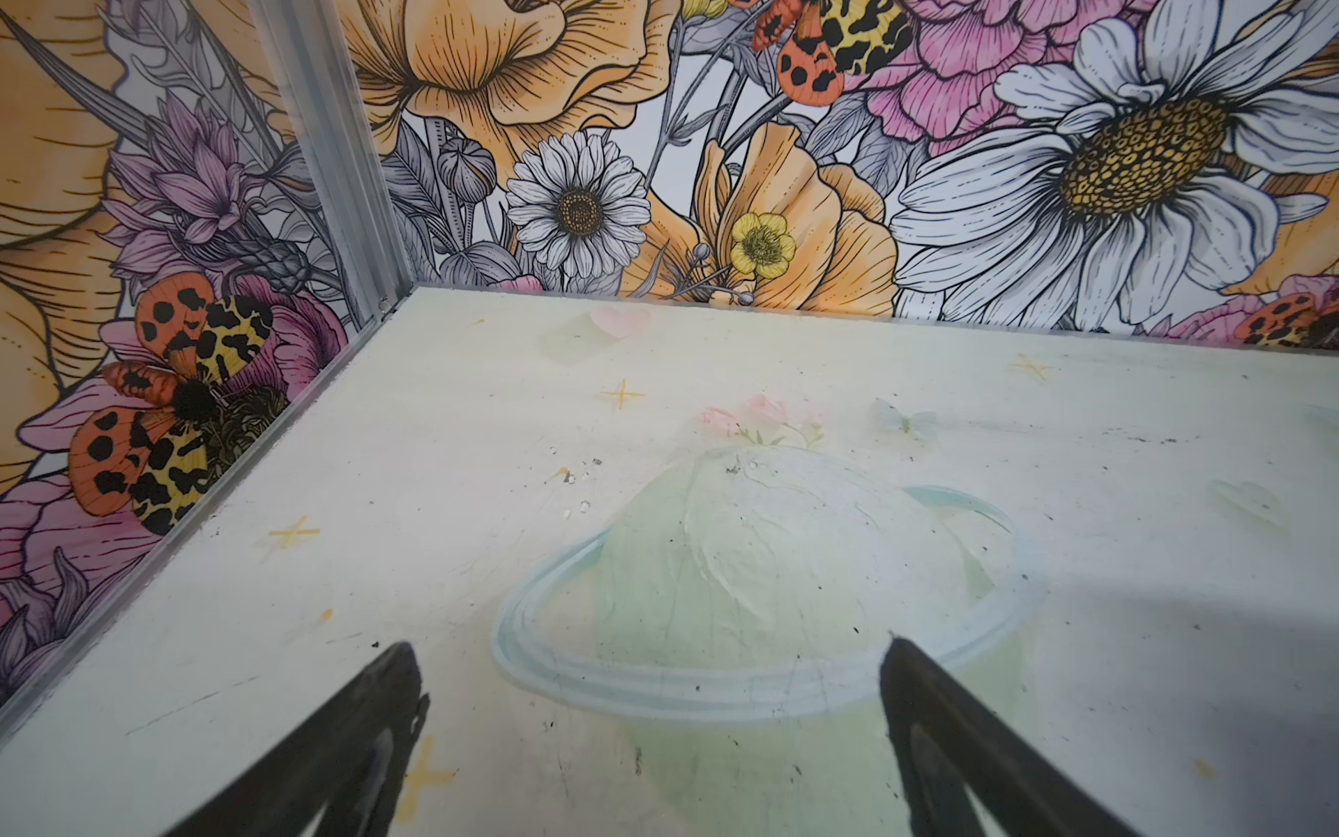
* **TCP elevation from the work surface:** 10.7 centimetres
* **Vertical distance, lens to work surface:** 20.6 centimetres
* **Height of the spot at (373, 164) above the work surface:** 8.6 centimetres
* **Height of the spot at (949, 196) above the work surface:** 9.1 centimetres
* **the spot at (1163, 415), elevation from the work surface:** 0.0 centimetres
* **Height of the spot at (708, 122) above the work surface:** 13.0 centimetres
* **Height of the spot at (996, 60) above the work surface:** 17.9 centimetres
